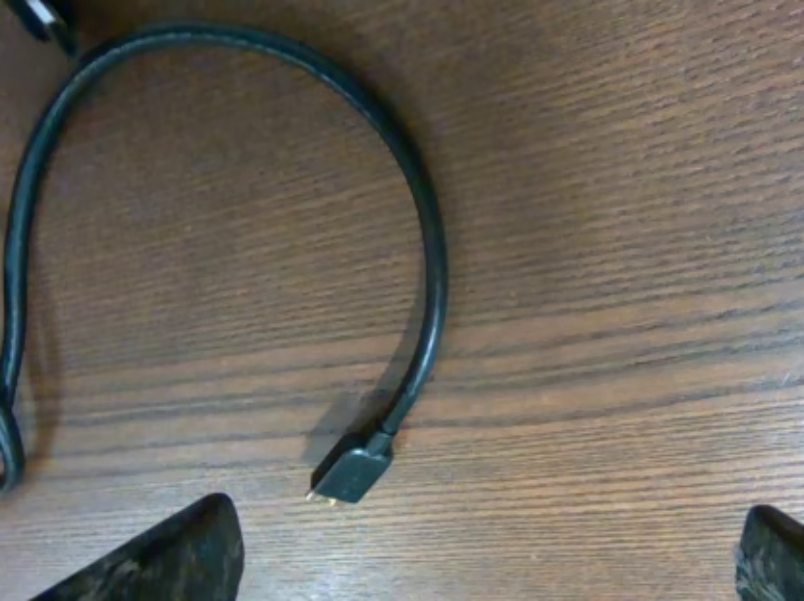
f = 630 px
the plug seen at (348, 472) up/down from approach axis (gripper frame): Down: 4.5 centimetres.
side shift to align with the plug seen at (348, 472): Left: 4.2 centimetres.
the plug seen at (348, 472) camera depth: 17.9 centimetres.
